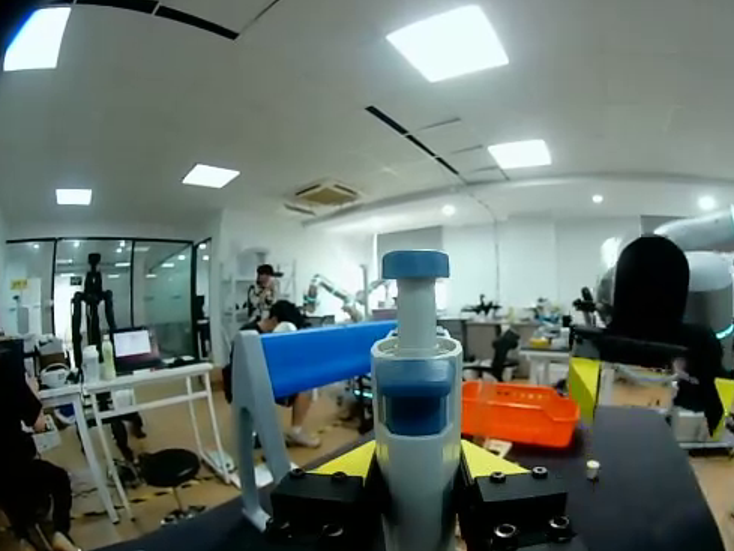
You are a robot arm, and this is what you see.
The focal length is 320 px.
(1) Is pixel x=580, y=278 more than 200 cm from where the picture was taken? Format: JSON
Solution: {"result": true}
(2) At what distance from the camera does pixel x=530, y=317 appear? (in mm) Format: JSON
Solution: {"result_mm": 4110}
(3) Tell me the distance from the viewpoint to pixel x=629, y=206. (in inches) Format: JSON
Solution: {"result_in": 140.2}
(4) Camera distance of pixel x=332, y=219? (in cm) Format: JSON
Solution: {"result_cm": 532.2}
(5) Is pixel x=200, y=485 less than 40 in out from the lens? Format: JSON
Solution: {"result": false}
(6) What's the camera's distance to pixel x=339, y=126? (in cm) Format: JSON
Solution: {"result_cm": 269.6}
